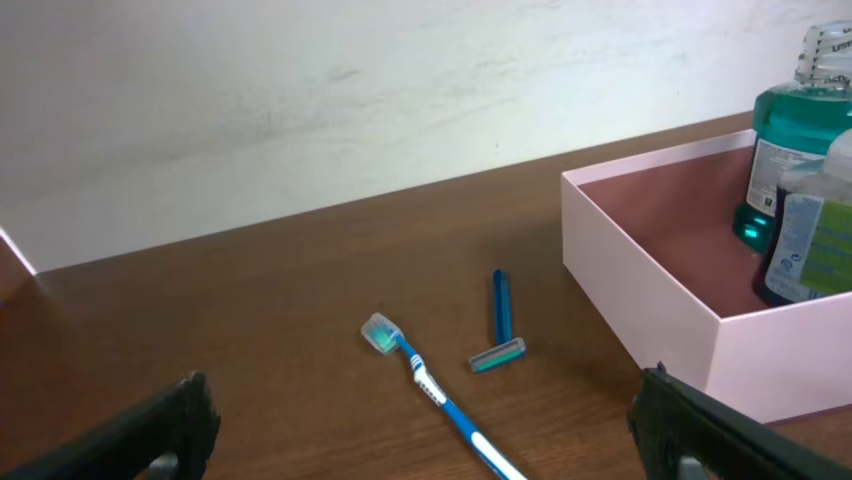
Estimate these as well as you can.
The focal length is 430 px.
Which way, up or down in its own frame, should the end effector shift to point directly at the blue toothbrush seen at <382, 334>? In the gripper's frame, the vertical direction toward the blue toothbrush seen at <382, 334> is down.
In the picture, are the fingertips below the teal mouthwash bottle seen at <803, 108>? Yes.
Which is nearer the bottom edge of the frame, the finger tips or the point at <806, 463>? The point at <806, 463> is nearer the bottom of the frame than the finger tips.
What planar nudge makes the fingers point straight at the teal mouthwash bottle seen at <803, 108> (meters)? Shift it 0.257 m to the right and 0.025 m up.
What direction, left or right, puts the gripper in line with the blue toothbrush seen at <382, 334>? My answer: left.
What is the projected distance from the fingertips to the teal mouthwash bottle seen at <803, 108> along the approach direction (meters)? 0.232 m forward.
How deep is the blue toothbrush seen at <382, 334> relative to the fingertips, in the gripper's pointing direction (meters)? Approximately 0.214 m.
